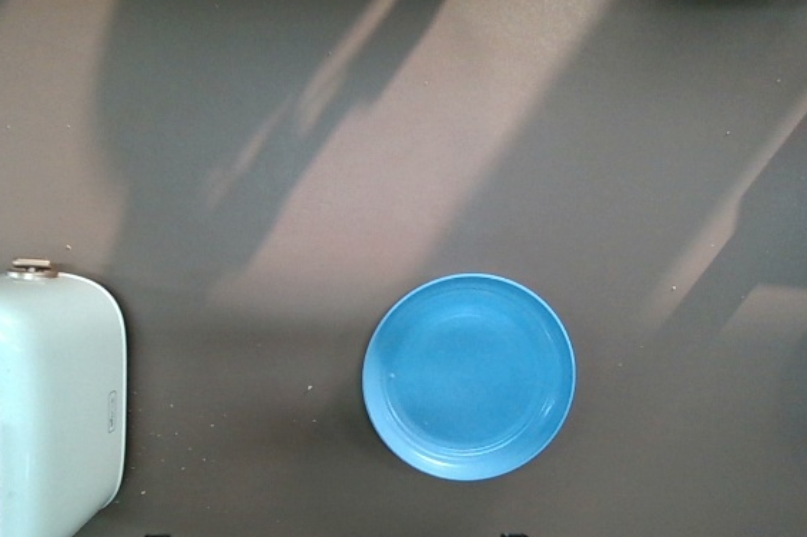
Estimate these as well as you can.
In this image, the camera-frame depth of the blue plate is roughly 532 mm.
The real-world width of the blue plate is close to 200 mm.
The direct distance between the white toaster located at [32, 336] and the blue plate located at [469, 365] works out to 363 mm.
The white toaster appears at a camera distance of 376 mm.
